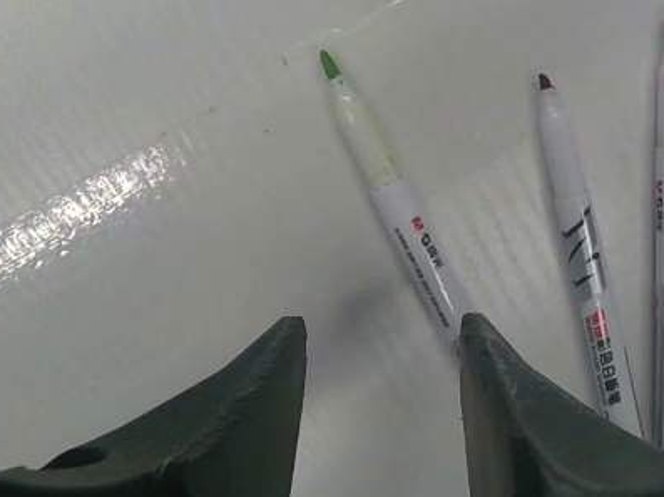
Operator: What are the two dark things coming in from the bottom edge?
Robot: Black gripper fingers
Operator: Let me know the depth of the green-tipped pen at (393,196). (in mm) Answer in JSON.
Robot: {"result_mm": 169}
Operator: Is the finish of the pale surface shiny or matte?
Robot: Shiny
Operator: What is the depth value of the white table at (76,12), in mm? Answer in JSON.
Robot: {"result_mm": 157}
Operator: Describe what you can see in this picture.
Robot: Some white marker pens lie on a pale, glossy surface, one with a green tip and another with a dark reddish tip. A third is partly cut off at the right edge. Two black gripper fingers reach in from the bottom, and light reflects off the surface on the left.
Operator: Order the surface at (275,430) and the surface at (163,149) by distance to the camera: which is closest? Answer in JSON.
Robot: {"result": "surface at (275,430)"}
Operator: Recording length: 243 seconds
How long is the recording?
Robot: 243 seconds
